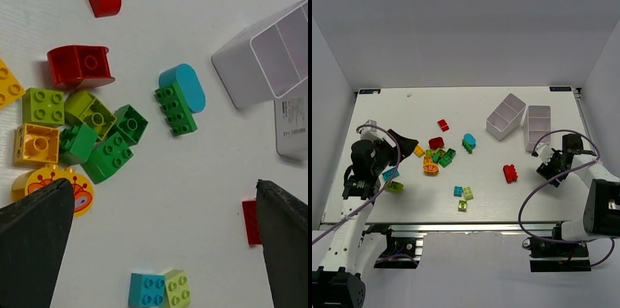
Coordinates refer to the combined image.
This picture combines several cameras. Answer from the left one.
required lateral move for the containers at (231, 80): right
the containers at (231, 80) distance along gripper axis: 33.4 centimeters
